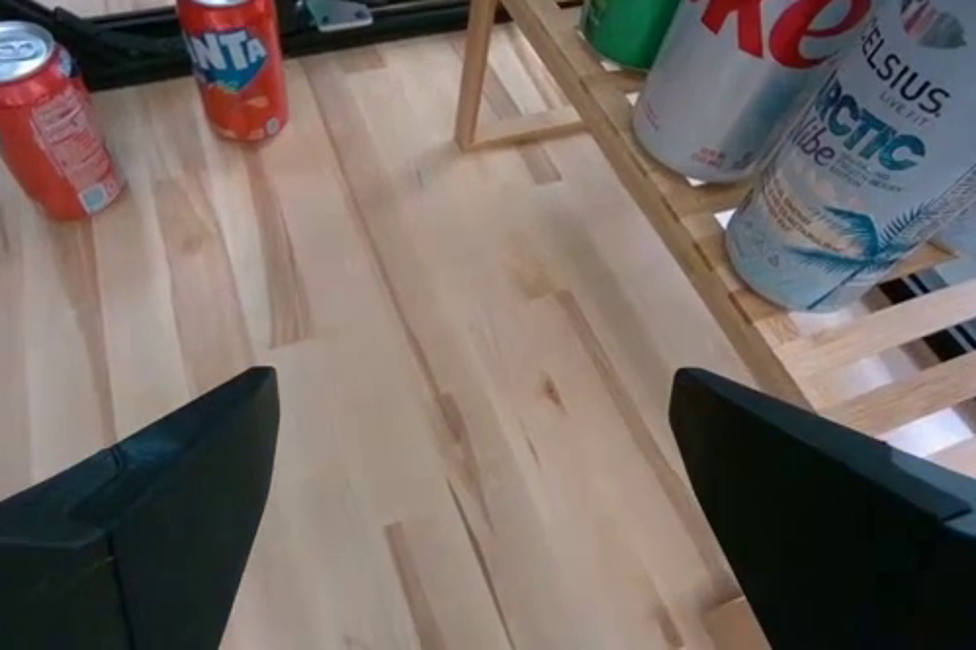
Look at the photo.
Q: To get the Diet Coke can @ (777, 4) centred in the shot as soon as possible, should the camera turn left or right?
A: Right
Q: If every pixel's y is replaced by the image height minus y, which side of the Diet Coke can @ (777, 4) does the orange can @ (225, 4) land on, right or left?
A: Left
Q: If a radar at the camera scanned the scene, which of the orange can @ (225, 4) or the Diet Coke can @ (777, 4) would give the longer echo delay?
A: The orange can
